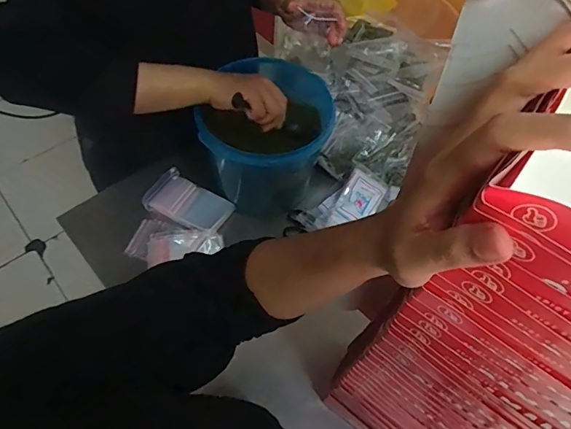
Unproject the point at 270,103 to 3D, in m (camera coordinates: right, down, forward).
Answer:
(-0.020, -0.152, 0.610)

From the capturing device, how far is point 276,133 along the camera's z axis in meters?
0.676

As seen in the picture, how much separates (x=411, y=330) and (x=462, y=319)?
0.216ft

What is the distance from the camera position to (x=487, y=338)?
0.266 metres

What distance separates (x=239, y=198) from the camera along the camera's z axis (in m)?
0.753

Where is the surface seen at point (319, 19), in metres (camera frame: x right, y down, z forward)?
(0.047, -0.272, 0.621)

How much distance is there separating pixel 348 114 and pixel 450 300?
1.744 feet

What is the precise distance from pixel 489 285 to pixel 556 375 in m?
0.078

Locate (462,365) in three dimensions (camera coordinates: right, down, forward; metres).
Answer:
(0.127, 0.108, 0.319)

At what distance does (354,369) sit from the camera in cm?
46.1

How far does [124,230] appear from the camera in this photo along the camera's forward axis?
2.726 feet

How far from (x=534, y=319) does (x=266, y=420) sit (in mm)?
326

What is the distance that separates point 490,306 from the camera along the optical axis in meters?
0.234

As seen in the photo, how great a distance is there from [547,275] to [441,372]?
188mm

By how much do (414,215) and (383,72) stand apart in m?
0.571

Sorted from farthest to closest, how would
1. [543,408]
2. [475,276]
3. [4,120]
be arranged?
[4,120]
[543,408]
[475,276]

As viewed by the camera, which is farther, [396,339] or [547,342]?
[396,339]

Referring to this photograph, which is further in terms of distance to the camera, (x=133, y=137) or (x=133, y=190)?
(x=133, y=137)

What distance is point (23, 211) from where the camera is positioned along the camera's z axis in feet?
5.903

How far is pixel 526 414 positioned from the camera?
306 mm

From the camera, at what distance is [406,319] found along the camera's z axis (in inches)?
12.73

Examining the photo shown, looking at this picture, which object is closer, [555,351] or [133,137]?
[555,351]

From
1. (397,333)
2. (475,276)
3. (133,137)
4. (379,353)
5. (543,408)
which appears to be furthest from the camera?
(133,137)
